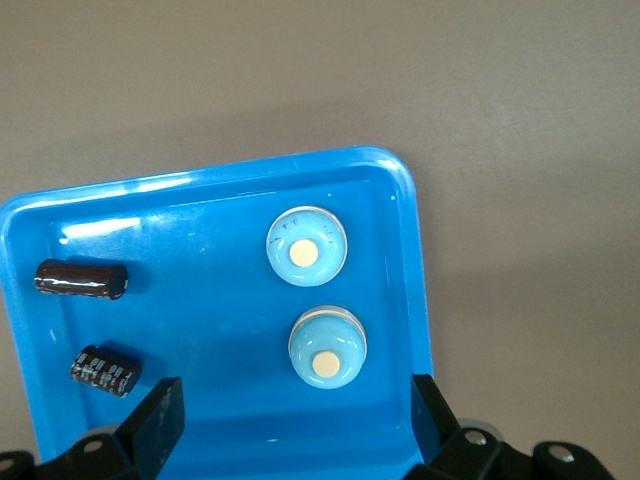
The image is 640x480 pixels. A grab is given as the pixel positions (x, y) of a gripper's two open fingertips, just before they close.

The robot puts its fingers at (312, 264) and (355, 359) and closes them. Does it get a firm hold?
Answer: No

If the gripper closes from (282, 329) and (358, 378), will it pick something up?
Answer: Yes

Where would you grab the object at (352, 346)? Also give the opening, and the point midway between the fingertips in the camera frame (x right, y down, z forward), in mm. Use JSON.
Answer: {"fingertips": [[276, 336], [378, 348]], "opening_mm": 82, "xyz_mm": [4, 81, 312]}

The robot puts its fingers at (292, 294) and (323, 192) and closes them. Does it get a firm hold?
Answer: Yes

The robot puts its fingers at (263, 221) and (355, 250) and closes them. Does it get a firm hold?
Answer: Yes

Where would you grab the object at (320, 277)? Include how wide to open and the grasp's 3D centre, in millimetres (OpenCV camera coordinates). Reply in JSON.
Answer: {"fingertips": [[264, 211], [348, 277]], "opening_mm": 83, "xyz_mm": [-12, 2, 302]}

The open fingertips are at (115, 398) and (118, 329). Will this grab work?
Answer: Yes

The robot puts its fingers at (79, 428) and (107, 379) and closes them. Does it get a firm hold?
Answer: No

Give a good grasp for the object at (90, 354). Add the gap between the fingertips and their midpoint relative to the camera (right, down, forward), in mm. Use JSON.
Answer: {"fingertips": [[108, 399], [114, 325]], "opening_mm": 69, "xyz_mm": [-183, 105, 332]}

